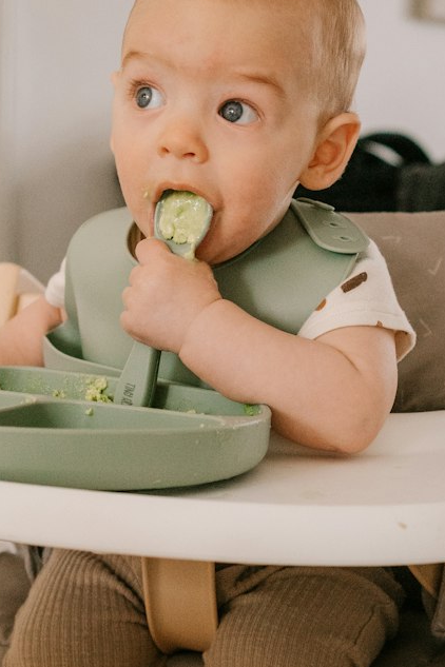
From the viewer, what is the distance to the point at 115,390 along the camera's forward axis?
30.1 inches

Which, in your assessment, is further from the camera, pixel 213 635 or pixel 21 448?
pixel 213 635

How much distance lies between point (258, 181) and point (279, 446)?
0.53 feet

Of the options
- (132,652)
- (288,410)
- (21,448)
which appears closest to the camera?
(21,448)

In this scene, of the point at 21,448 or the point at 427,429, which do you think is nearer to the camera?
the point at 21,448

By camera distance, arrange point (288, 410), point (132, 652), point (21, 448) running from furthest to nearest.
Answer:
point (132, 652) → point (288, 410) → point (21, 448)

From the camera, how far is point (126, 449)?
0.63 metres

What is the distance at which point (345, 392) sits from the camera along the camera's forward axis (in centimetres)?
78

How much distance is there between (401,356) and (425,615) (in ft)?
0.85

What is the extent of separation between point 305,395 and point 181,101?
0.20 meters

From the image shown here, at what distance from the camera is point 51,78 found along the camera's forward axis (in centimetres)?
261

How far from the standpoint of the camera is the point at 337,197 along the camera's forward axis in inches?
103

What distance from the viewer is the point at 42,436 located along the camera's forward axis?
24.4 inches

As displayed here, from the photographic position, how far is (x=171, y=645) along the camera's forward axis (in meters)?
0.93

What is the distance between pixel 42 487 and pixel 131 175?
0.30 meters

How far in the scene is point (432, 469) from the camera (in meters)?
0.75

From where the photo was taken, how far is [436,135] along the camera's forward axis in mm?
3466

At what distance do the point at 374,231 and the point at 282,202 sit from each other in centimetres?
28

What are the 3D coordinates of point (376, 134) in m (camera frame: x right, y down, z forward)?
(0.33, -0.42, 2.87)

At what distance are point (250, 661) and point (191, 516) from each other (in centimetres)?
29

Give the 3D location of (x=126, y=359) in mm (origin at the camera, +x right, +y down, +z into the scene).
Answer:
(-63, 17, 880)

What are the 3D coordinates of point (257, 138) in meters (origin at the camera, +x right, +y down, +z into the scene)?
(0.02, -0.12, 0.83)

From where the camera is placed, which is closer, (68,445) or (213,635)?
(68,445)
